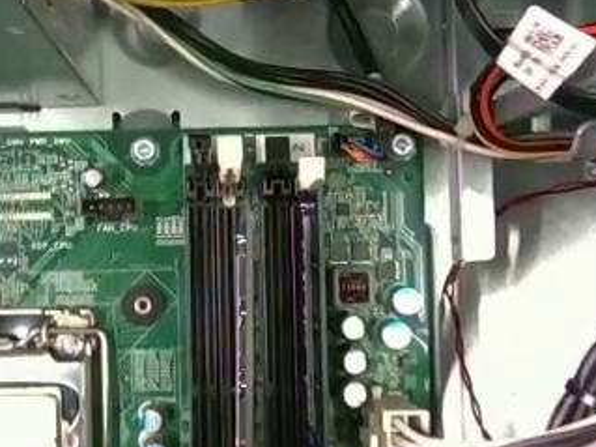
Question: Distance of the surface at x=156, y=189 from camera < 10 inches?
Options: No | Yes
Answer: Yes

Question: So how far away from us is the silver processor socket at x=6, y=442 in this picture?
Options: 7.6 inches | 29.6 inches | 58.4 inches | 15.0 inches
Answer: 7.6 inches

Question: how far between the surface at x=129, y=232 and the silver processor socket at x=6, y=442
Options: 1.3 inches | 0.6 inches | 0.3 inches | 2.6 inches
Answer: 2.6 inches

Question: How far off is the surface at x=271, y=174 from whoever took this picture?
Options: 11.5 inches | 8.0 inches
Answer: 8.0 inches

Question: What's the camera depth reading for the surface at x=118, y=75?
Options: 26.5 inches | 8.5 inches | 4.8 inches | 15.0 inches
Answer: 8.5 inches

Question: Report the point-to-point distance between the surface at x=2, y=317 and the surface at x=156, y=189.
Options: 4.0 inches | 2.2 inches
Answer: 2.2 inches

